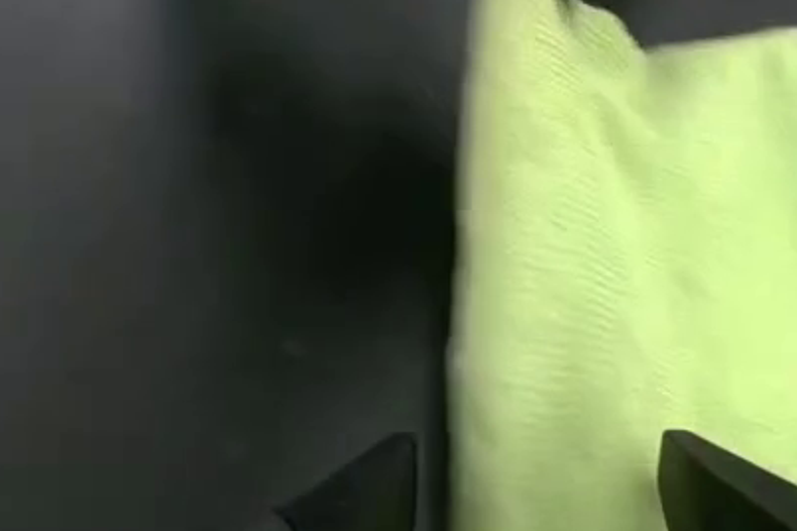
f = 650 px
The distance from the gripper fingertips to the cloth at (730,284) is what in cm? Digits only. 7.6
